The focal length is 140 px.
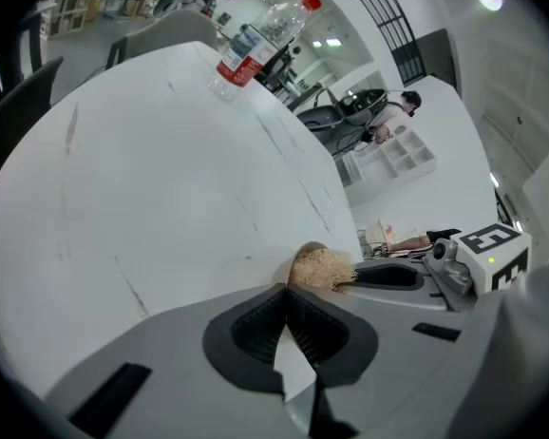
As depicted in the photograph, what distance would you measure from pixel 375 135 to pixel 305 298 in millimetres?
1436

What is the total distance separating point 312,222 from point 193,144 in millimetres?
223

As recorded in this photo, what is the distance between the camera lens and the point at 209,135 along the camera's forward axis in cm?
16.0

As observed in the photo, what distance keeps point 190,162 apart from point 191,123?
0.064m

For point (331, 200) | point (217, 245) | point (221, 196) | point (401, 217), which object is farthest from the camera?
point (401, 217)

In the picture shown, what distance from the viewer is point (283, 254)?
18.3 cm

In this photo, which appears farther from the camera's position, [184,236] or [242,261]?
[242,261]

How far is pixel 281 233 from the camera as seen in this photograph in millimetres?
194

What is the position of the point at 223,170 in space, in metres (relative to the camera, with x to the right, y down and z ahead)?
(-0.060, -0.057, 0.160)

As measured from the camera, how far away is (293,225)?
22.0cm

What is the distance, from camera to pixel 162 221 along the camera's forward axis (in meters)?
0.100

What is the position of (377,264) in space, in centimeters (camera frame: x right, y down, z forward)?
(11.6, 5.3, 13.7)

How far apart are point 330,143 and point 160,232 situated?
57.16 inches

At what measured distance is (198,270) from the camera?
0.355ft

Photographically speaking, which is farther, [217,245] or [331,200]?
[331,200]

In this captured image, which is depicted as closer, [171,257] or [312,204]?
[171,257]

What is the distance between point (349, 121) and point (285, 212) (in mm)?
1253

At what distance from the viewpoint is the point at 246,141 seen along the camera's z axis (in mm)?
209

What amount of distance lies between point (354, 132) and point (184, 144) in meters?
1.386

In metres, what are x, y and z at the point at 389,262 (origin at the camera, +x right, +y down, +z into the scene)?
(0.130, 0.051, 0.132)

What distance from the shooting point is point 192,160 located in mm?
134

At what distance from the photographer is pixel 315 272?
0.399 ft

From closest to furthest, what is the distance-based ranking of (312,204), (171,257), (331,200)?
(171,257) → (312,204) → (331,200)
